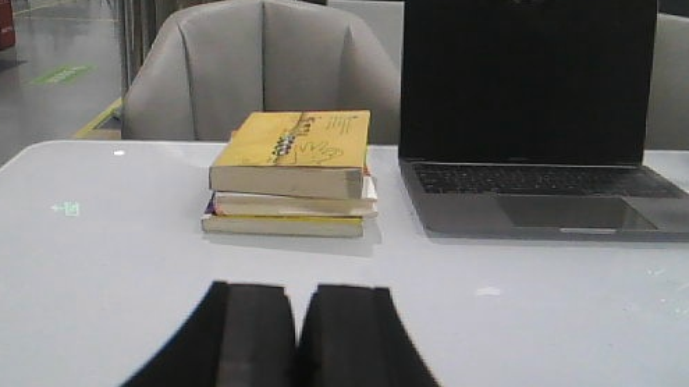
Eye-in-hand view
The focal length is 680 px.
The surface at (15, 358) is 0 millimeters above the tabletop.
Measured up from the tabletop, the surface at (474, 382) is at 0 millimeters.
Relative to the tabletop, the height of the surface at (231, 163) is 64 millimeters.
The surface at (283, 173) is 61 millimeters above the tabletop.
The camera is 269 millimeters above the tabletop.
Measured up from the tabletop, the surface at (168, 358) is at 215 millimeters.
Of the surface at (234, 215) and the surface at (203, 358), the surface at (234, 215) is lower.
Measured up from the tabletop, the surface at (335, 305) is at 214 millimeters.
